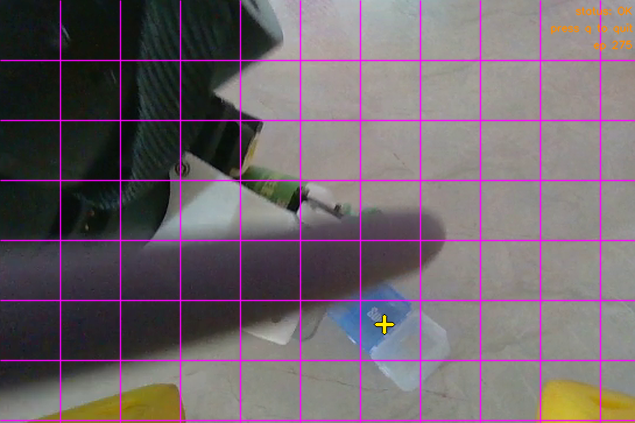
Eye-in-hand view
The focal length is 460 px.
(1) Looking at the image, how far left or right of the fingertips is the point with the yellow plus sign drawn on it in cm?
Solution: Close to 1.8 centimeters right.
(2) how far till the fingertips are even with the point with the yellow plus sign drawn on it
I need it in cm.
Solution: Close to 15.0 centimeters.
